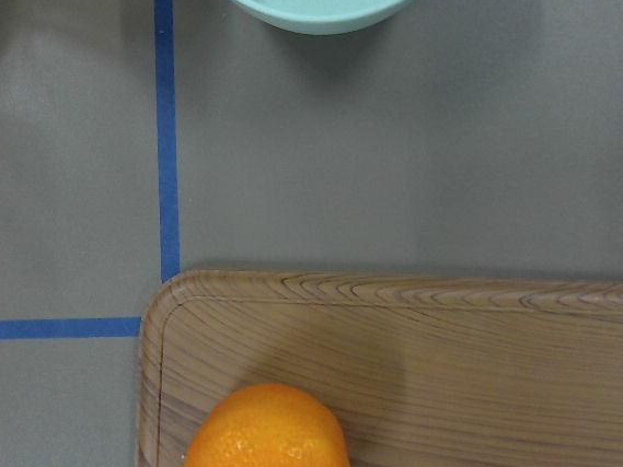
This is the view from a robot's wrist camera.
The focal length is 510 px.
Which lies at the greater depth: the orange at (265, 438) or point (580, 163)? Point (580, 163)
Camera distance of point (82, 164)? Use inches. 10.6 in
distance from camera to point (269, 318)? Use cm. 24.9 cm
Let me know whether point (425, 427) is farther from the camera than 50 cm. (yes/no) No
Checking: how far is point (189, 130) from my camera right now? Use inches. 10.5 in
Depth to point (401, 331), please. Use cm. 24.6 cm
